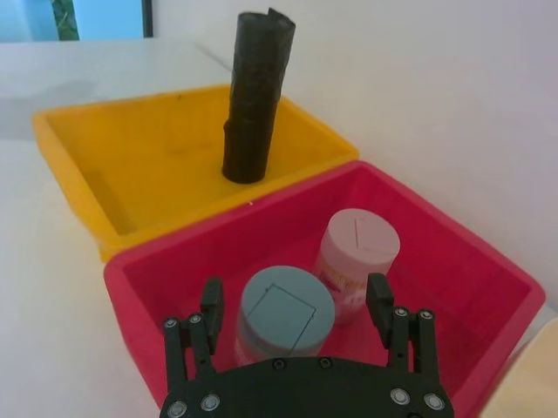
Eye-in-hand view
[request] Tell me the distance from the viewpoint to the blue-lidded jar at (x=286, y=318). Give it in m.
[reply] The distance from the camera to the blue-lidded jar at (x=286, y=318) comes out to 0.172 metres.
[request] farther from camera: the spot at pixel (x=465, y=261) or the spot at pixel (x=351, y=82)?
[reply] Of the two, the spot at pixel (x=465, y=261) and the spot at pixel (x=351, y=82), the farther is the spot at pixel (x=351, y=82).
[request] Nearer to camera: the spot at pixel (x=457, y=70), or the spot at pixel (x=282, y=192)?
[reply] Weighing the spot at pixel (x=457, y=70) against the spot at pixel (x=282, y=192) for camera distance, the nearer is the spot at pixel (x=282, y=192).
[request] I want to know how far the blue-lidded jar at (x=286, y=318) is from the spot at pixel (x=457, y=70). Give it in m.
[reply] The distance of the blue-lidded jar at (x=286, y=318) from the spot at pixel (x=457, y=70) is about 0.300 metres.
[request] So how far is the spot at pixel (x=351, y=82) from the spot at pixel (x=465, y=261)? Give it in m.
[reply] A straight line from the spot at pixel (x=351, y=82) to the spot at pixel (x=465, y=261) would be 0.260 metres long.
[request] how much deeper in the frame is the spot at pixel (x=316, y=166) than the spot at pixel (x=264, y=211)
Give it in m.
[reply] The range offset of the spot at pixel (x=316, y=166) beyond the spot at pixel (x=264, y=211) is 0.044 metres.
